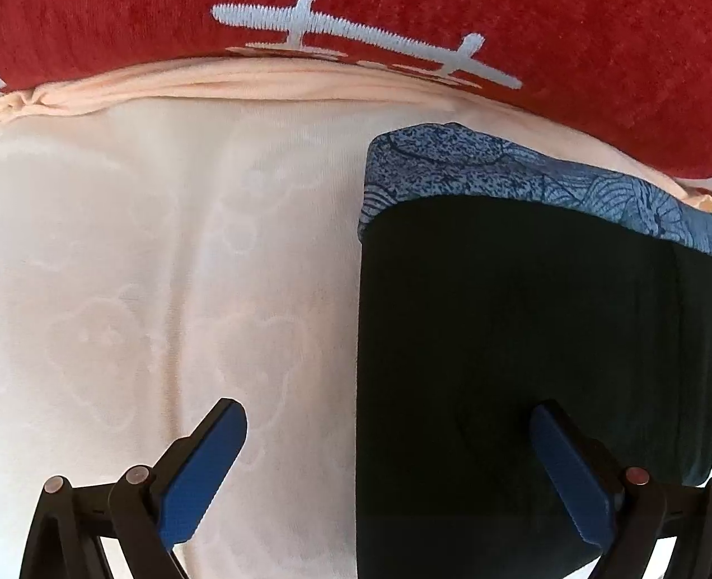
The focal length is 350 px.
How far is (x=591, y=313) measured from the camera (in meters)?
0.120

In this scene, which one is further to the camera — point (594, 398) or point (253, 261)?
point (253, 261)

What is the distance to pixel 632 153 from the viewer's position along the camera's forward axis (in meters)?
0.190

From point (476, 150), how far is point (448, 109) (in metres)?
0.072

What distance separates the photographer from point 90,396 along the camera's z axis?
0.125 m

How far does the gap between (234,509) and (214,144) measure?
0.583ft

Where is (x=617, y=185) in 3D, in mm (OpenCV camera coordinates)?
(126, -53, 129)

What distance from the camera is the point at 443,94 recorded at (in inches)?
7.03

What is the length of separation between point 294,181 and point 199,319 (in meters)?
0.079

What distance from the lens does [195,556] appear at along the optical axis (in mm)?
117

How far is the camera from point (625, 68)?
0.116 meters

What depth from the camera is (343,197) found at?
164 mm

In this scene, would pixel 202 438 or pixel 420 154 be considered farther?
pixel 420 154

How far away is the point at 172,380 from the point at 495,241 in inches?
5.74

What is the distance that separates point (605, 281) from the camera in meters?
0.124

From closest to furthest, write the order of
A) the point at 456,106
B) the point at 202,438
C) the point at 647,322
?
the point at 202,438, the point at 647,322, the point at 456,106

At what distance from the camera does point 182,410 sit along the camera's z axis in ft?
0.432

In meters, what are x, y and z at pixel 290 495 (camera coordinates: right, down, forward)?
(-0.031, 0.091, 0.135)

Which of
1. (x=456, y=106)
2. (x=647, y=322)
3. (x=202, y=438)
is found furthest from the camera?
(x=456, y=106)

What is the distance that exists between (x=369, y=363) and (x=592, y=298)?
0.097 m

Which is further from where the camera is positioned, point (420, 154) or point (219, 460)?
point (420, 154)

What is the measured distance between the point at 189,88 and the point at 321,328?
0.154 metres

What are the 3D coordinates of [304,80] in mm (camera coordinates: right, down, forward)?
(-30, -113, 163)
